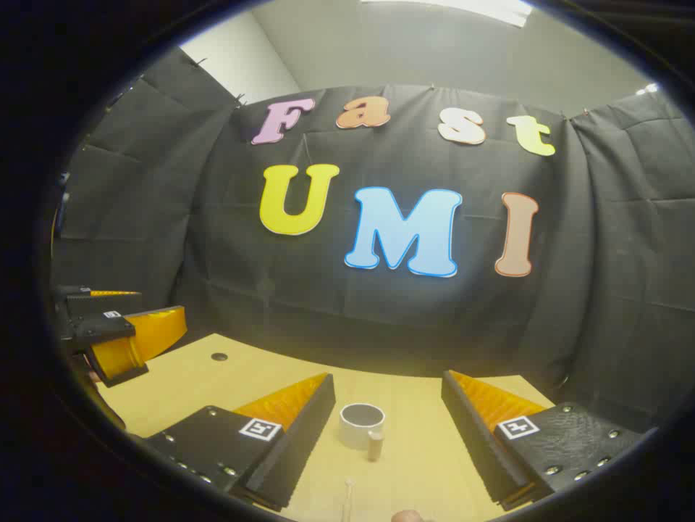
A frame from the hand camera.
Pixel (556, 254) is how far from the camera?
1) 54.7 centimetres
2) 262.8 centimetres
3) 119.9 centimetres
4) 25.0 centimetres
1) 54.7 centimetres

distance from camera to pixel (203, 227)?
1) 86.2 centimetres
2) 129.5 centimetres
1) 86.2 centimetres

distance pixel (203, 227) and pixel (556, 254)
1) 137.5 centimetres
2) 306.2 centimetres
3) 457.0 centimetres
4) 205.2 centimetres
1) 137.5 centimetres

